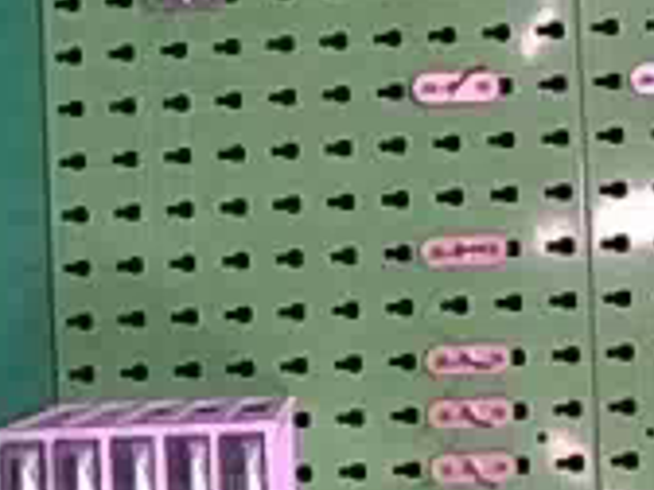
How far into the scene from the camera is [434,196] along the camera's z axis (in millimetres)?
774

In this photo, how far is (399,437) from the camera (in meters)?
0.766

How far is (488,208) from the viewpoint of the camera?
771 mm

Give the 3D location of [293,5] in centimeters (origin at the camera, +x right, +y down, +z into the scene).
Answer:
(-3.0, -22.1, 78.7)

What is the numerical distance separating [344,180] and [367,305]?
0.117 metres

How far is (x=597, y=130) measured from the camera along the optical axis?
770 millimetres

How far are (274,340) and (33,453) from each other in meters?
0.240

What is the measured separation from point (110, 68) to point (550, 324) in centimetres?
47.1

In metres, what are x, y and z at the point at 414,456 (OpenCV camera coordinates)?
(0.081, 0.195, 0.763)

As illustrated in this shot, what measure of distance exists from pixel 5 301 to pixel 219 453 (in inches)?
8.76

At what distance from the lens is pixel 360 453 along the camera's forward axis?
76.6 centimetres

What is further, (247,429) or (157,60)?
(157,60)

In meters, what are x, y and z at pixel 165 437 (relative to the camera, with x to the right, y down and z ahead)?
(-0.121, 0.145, 0.627)

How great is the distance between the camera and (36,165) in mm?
768

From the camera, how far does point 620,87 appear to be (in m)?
0.776

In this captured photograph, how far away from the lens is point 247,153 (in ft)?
2.566

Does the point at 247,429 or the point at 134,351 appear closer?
the point at 247,429

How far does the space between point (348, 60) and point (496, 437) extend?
0.373m

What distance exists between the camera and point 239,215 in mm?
782

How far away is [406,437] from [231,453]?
0.201 meters
